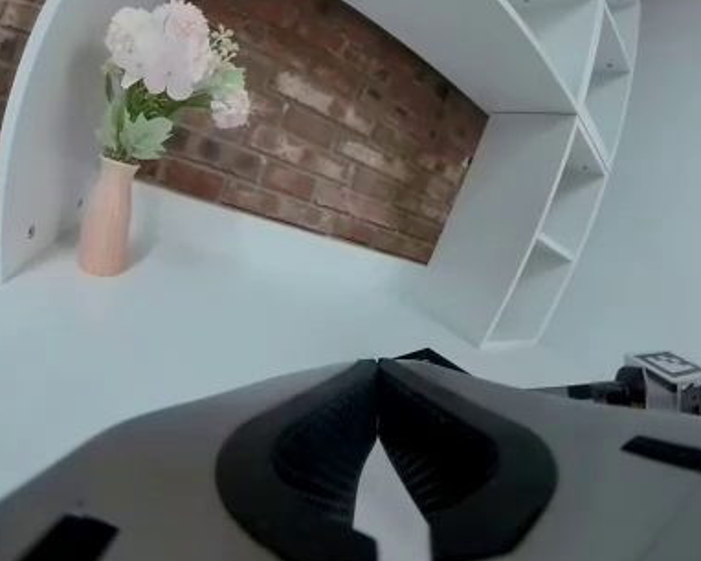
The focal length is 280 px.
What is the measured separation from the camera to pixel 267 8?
35.9 centimetres

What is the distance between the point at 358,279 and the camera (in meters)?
0.63

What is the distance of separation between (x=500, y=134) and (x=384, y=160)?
0.29 m

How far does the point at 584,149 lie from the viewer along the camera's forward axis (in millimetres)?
469

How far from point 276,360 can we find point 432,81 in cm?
69.0

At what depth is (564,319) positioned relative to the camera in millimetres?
894

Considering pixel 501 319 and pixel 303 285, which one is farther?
pixel 501 319

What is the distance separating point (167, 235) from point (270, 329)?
25.4cm

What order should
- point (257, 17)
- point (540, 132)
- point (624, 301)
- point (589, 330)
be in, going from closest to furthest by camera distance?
point (257, 17) < point (540, 132) < point (624, 301) < point (589, 330)

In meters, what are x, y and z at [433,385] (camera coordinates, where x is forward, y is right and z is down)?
(0.093, 0.028, 0.037)

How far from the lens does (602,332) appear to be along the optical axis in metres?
0.77

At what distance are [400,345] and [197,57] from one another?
45.3 centimetres

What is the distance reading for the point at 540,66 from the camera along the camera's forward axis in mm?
310

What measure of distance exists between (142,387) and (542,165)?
0.68 metres

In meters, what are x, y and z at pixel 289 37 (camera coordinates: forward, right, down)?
(0.404, -0.131, -0.460)

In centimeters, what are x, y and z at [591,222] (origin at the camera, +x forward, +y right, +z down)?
(58.0, 64.4, -12.5)

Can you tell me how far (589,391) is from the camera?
0.600 ft

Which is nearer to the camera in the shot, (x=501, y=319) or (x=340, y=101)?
(x=340, y=101)

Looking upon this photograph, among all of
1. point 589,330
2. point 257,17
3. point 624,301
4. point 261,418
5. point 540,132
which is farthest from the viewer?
point 589,330

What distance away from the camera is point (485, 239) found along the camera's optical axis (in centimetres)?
55.9

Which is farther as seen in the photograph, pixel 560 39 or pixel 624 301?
pixel 624 301

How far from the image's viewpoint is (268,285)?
0.46m

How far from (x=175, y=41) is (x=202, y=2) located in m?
0.36
